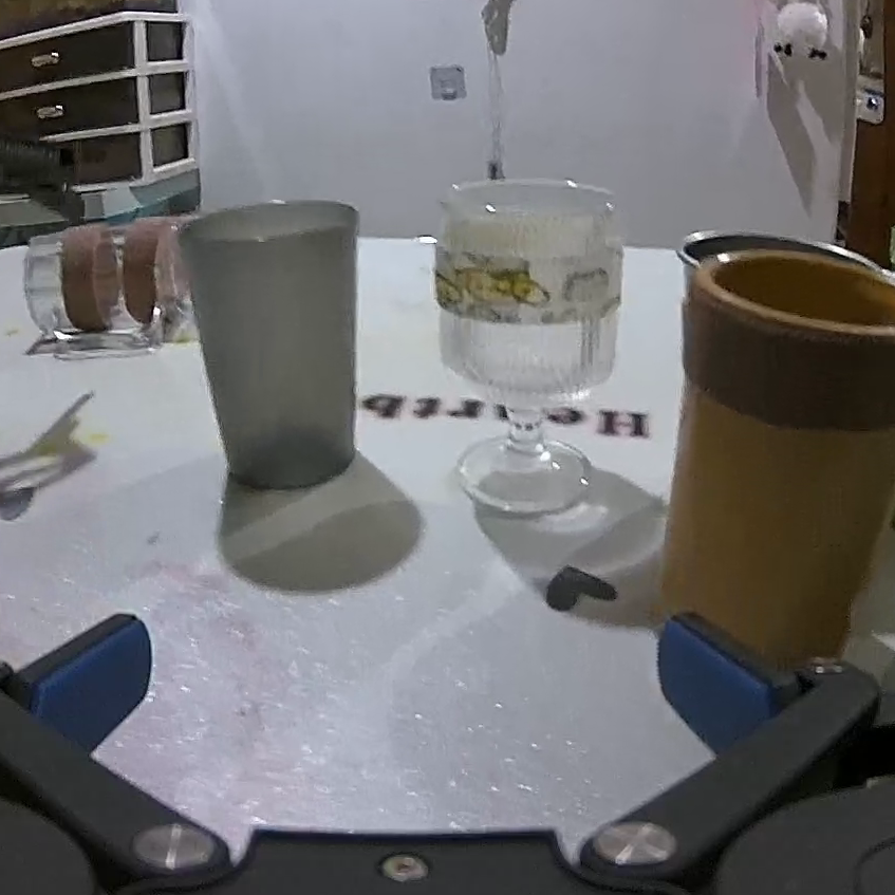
After swapping the positions of the tan cup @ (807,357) and the grey tumbler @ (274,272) in an editor, which side of the grey tumbler is the tan cup on, left or right? Answer: left
Scanning sideways across the image, starting from which edge, left or right, would the grey tumbler turn up sooner? Answer: left
Flicking between left and right images of a stereo camera here, which would appear to jump more: the grey tumbler or the tan cup? Answer: the tan cup
